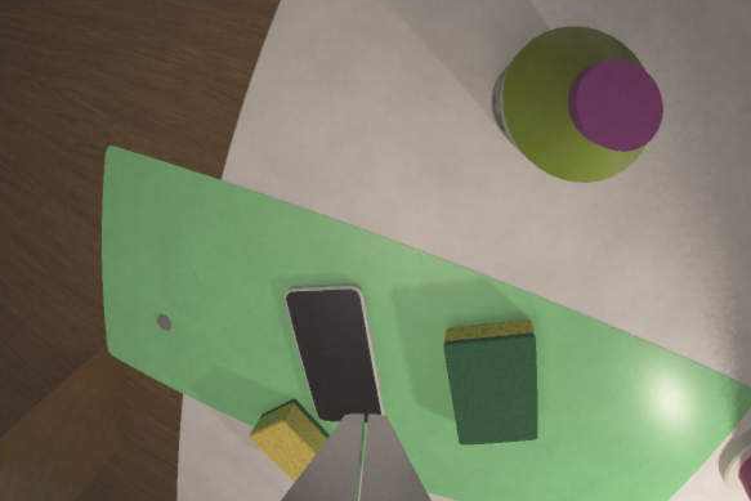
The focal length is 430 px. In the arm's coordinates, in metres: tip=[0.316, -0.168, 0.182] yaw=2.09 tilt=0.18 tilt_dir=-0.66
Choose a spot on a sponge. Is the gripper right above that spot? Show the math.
Sponge: at (494, 381)
Where the gripper would land: (445, 187)
Error right in the image ~ 0.050 m
Error up in the image ~ -0.145 m
Image right, in the arm's axes = (cos(yaw), sin(yaw)) = (cos(2.09), sin(2.09)) = (-0.496, 0.868)
Image up, in the arm's axes = (-sin(yaw), cos(yaw)) = (-0.868, -0.496)
Move = error right * image right + error up * image up = 0.050 * (-0.496, 0.868) + (-0.145) * (-0.868, -0.496) = (0.101, 0.115) m
New position = tip + move = (0.316, -0.168) + (0.101, 0.115) = (0.417, -0.053) m
Distance to move = sqrt(0.101**2 + 0.115**2) = 0.153 m
Lined up (within 0.02 m)? 0.153 >= 0.02, so no
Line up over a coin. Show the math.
Coin: at (164, 322)
Where the gripper would land: (445, 187)
Error right in the image ~ -0.279 m
Error up in the image ~ -0.141 m
Image right, in the arm's axes = (cos(yaw), sin(yaw)) = (cos(2.09), sin(2.09)) = (-0.496, 0.868)
Image up, in the arm's axes = (-sin(yaw), cos(yaw)) = (-0.868, -0.496)
Move = error right * image right + error up * image up = -0.279 * (-0.496, 0.868) + (-0.141) * (-0.868, -0.496) = (0.261, -0.172) m
New position = tip + move = (0.316, -0.168) + (0.261, -0.172) = (0.577, -0.340) m
Distance to move = sqrt(0.261**2 + (-0.172)**2) = 0.313 m
Lined up to begin with (within 0.02 m)? 0.313 >= 0.02, so no
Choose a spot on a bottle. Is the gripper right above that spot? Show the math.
Bottle: at (595, 104)
Where the gripper would land: (445, 187)
Error right in the image ~ 0.056 m
Error up in the image ~ 0.065 m
Image right, in the arm's axes = (cos(yaw), sin(yaw)) = (cos(2.09), sin(2.09)) = (-0.496, 0.868)
Image up, in the arm's axes = (-sin(yaw), cos(yaw)) = (-0.868, -0.496)
Move = error right * image right + error up * image up = 0.056 * (-0.496, 0.868) + 0.065 * (-0.868, -0.496) = (-0.084, 0.016) m
New position = tip + move = (0.316, -0.168) + (-0.084, 0.016) = (0.232, -0.152) m
Distance to move = sqrt((-0.084)**2 + 0.016**2) = 0.086 m
Lined up (within 0.02 m)? 0.086 >= 0.02, so no
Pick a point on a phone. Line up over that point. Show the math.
Phone: at (336, 349)
Where the gripper would land: (445, 187)
Error right in the image ~ -0.084 m
Error up in the image ~ -0.142 m
Image right, in the arm's axes = (cos(yaw), sin(yaw)) = (cos(2.09), sin(2.09)) = (-0.496, 0.868)
Image up, in the arm's axes = (-sin(yaw), cos(yaw)) = (-0.868, -0.496)
Move = error right * image right + error up * image up = -0.084 * (-0.496, 0.868) + (-0.142) * (-0.868, -0.496) = (0.165, -0.002) m
New position = tip + move = (0.316, -0.168) + (0.165, -0.002) = (0.481, -0.170) m
Distance to move = sqrt(0.165**2 + (-0.002)**2) = 0.165 m
Lined up to begin with (within 0.02 m)? 0.165 >= 0.02, so no
